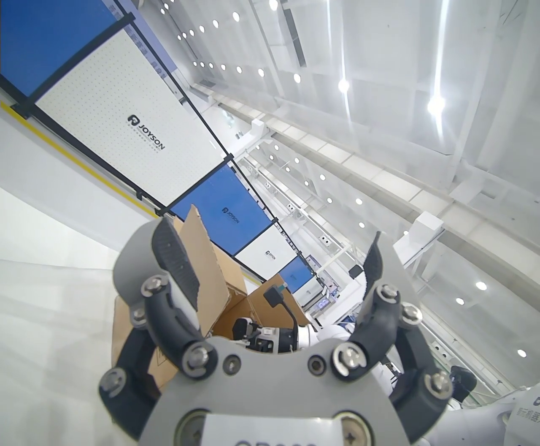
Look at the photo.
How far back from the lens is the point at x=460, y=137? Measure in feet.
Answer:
14.2
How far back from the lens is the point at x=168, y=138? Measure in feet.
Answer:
6.9
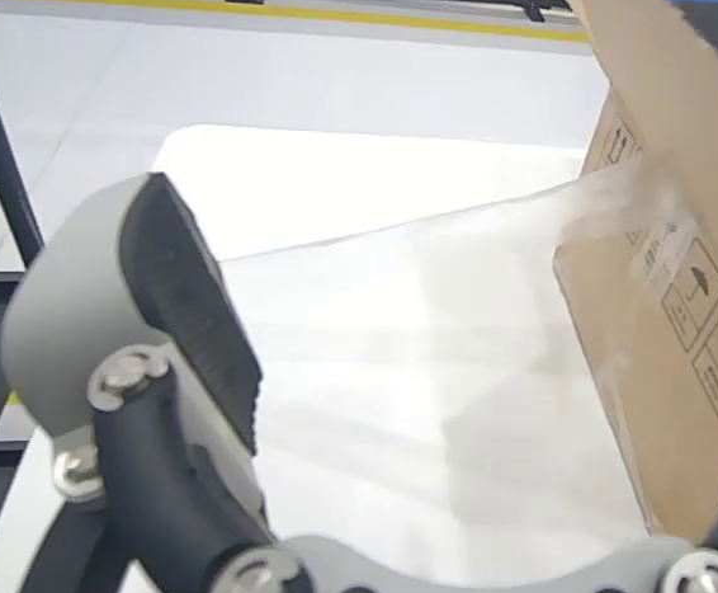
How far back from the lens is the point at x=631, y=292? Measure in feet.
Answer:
1.1
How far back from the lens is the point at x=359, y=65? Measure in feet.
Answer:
6.5
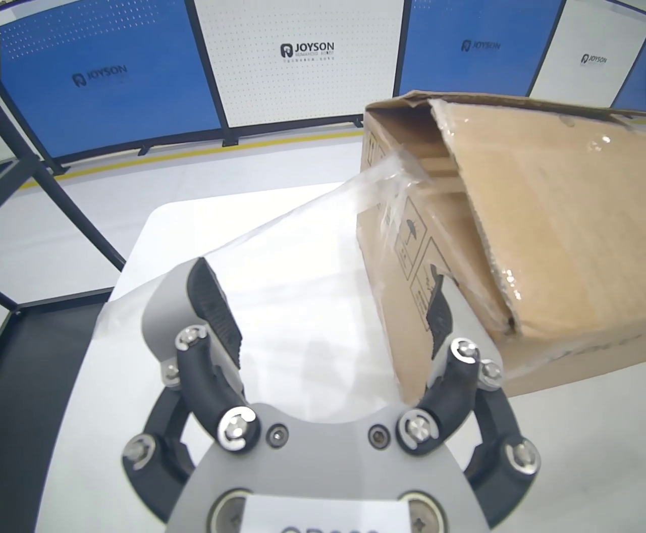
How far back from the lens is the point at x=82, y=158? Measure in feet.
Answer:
6.2
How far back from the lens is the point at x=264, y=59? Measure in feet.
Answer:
5.6
